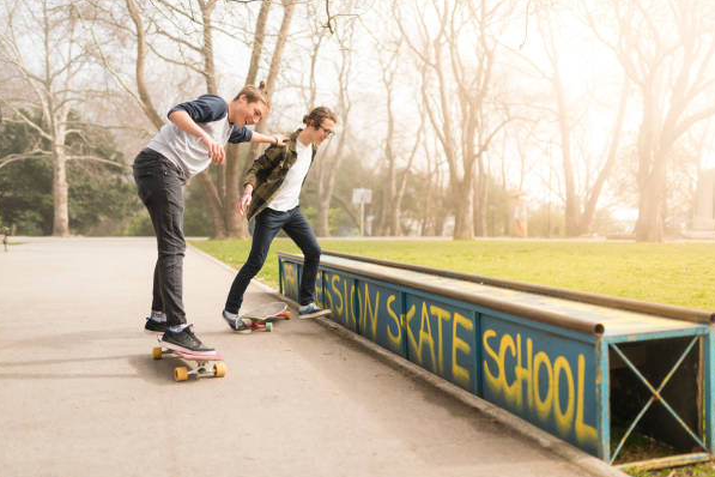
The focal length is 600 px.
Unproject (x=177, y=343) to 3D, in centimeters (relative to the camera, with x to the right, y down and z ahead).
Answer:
(-115, 67, 385)

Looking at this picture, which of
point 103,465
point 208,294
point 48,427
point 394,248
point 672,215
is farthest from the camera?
point 672,215

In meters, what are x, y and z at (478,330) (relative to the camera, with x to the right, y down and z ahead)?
(0.63, 0.48, 3.14)

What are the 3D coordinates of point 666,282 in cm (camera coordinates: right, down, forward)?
(458, 65, 887)

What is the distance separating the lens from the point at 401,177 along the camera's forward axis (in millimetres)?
46284

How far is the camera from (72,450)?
2.59 meters

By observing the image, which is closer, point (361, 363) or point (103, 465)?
point (103, 465)

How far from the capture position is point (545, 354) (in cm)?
263

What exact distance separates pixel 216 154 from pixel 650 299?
556 centimetres

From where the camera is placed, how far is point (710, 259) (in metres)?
13.3

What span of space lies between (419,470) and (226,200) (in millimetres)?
23063

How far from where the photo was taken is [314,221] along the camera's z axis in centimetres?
5146

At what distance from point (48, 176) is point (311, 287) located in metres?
37.7

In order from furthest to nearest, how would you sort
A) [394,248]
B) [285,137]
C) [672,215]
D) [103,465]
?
[672,215], [394,248], [285,137], [103,465]

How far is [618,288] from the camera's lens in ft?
27.0

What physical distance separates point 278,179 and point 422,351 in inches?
82.0

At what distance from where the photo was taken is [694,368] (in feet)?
8.11

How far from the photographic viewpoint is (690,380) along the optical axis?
2.49 meters

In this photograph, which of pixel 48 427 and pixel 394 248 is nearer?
pixel 48 427

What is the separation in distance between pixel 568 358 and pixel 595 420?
0.85 feet

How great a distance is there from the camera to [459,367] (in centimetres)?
340

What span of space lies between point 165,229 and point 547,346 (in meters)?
2.61

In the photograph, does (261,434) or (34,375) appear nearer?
(261,434)
